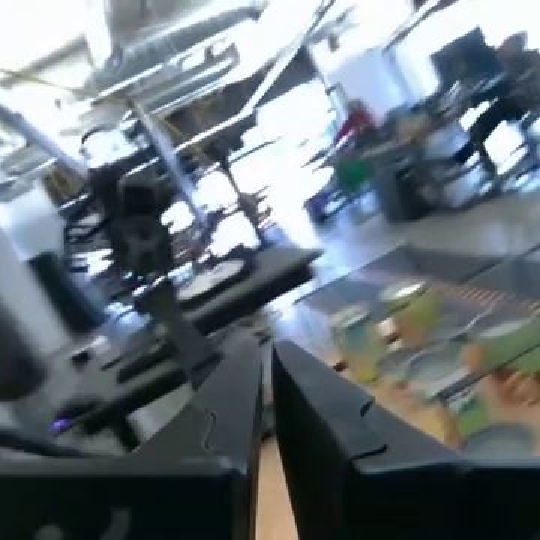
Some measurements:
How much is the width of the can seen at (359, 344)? ~5.8 centimeters
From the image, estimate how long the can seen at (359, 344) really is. ~10.5 centimeters
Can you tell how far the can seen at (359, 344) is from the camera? ~66.0 centimeters
